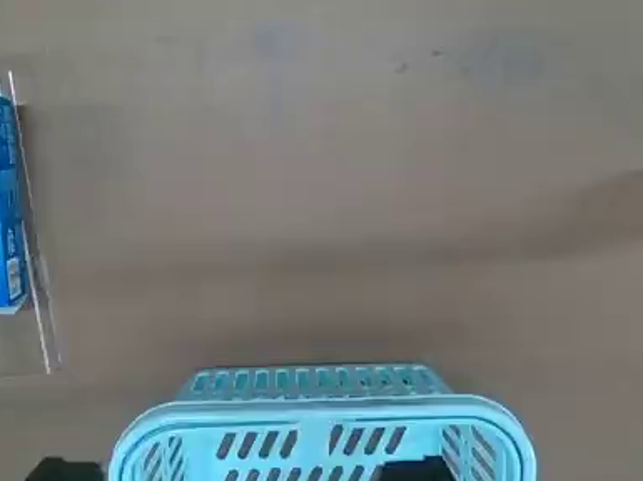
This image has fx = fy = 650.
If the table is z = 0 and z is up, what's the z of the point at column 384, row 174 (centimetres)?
It's 0.0 centimeters up.
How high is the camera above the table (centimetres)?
It's 61.5 centimeters up.
